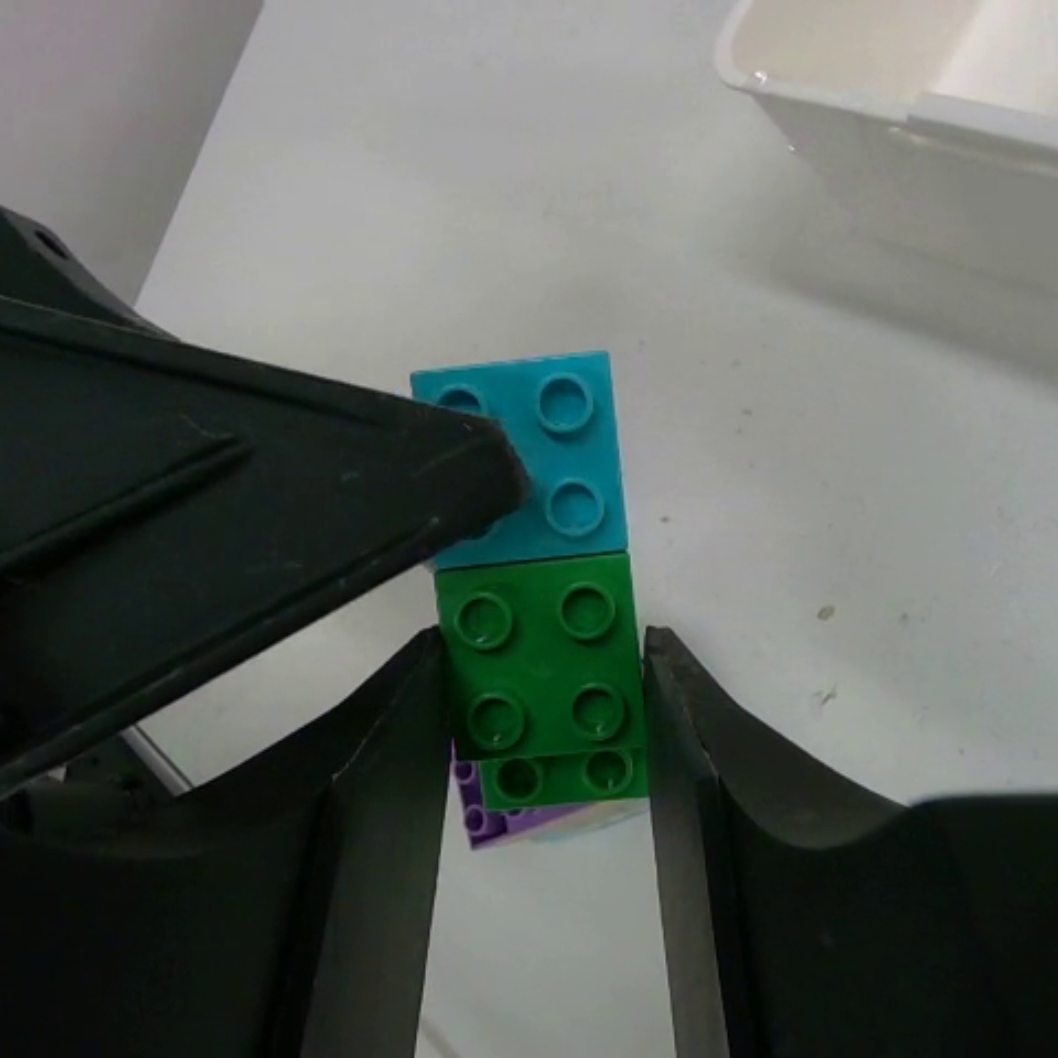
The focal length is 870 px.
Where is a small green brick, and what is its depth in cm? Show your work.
Pixel: (541, 633)
Edges: (532, 562), (551, 755)
Apparent size = √((551 - 532)² + (755 - 562)²) = 194 px
True size ≈ 3.1 cm
Depth = focal length · true size / apparent size = 870 · 3.1 / 194 = 13.9 cm
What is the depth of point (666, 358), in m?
0.338
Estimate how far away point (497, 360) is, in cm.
38.8
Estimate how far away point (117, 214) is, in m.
0.631
